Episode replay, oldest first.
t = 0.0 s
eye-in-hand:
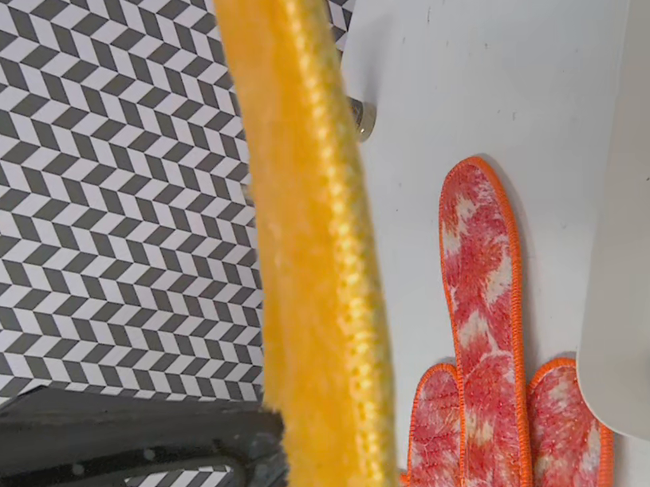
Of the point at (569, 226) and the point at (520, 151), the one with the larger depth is the point at (520, 151).
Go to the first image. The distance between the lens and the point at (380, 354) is 0.079 meters.
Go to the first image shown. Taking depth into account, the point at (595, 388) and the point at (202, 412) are 0.181 meters apart.
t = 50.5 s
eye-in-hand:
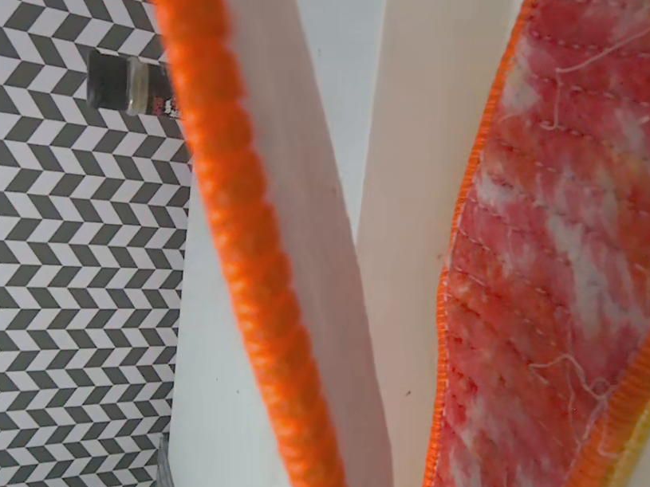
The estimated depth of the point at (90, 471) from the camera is 0.688 meters.
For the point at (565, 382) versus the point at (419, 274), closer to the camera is the point at (565, 382).
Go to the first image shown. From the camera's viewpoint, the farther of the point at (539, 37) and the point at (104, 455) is the point at (539, 37).
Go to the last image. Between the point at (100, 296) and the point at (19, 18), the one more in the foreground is the point at (19, 18).
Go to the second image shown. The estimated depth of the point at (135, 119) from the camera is 0.583 meters.
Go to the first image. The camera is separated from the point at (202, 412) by 0.128 meters.
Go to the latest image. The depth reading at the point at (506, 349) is 0.135 meters.
